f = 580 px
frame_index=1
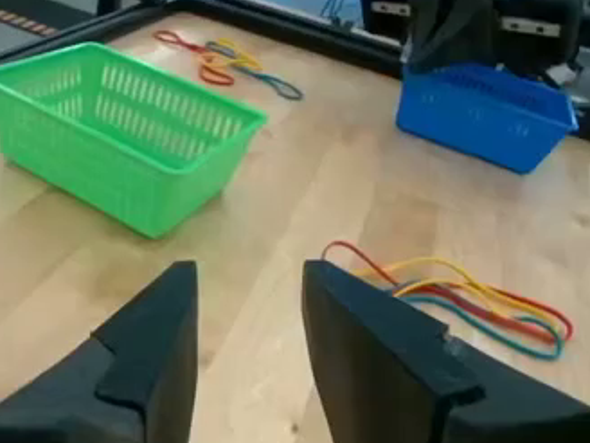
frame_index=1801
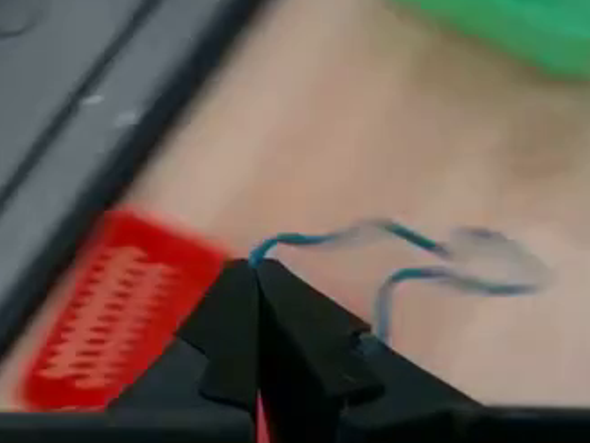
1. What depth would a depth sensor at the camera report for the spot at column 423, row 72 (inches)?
Roughly 13.2 inches
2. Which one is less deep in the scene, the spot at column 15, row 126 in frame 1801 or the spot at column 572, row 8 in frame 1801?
The spot at column 572, row 8 in frame 1801
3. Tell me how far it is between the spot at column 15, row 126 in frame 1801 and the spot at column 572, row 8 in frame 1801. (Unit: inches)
Roughly 69.9 inches
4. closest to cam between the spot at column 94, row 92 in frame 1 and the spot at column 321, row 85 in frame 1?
The spot at column 94, row 92 in frame 1
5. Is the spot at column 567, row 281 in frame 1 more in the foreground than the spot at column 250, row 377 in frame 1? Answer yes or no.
No
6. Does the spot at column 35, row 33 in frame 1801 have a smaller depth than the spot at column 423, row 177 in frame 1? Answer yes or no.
No
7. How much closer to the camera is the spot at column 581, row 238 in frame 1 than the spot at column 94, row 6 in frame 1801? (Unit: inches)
53.9 inches
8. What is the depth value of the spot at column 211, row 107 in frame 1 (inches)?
Roughly 15.3 inches
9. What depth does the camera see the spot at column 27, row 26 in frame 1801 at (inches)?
Roughly 76.9 inches
